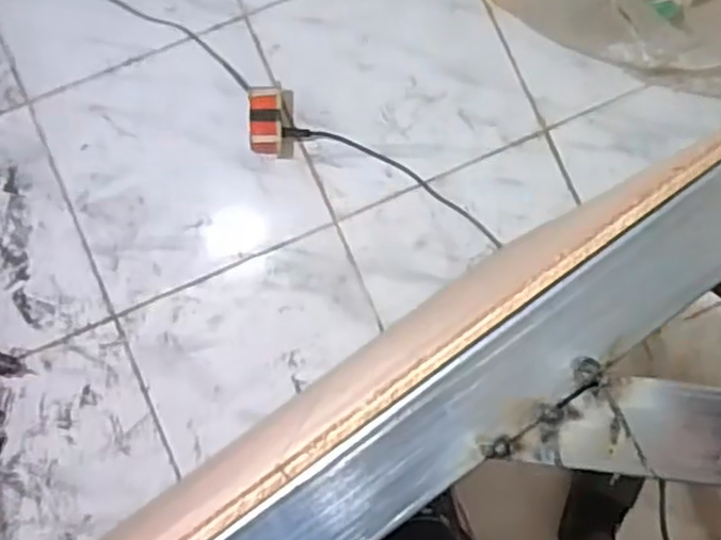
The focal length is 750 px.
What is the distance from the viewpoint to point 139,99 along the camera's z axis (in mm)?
1264

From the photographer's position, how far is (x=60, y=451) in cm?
121.5

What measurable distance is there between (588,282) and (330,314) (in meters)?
0.875

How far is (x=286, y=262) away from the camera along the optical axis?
1.245 meters

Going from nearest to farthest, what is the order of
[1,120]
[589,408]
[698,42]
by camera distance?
1. [589,408]
2. [698,42]
3. [1,120]

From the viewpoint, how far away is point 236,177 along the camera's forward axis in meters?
1.240

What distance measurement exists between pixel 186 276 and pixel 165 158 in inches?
7.91

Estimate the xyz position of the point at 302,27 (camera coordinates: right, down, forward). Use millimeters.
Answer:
(-98, -420, 1272)

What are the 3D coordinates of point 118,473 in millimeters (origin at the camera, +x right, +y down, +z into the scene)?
(-376, 317, 1212)

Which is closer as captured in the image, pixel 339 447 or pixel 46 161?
pixel 339 447

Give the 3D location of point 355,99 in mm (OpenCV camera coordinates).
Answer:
(-6, -293, 1265)

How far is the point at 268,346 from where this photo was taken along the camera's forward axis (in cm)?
123.7

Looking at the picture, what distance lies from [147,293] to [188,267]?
0.251 ft

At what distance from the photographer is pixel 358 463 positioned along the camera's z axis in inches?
15.03

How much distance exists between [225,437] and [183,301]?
22.9cm

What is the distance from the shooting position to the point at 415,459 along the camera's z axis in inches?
15.01

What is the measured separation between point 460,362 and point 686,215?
0.470ft

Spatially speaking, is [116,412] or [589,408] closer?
[589,408]

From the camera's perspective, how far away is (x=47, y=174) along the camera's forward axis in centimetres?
125.3

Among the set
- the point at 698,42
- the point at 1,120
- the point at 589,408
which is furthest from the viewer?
the point at 1,120

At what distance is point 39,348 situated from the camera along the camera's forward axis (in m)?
1.215

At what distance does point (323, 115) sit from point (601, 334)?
94.7 centimetres

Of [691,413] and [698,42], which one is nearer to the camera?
[691,413]
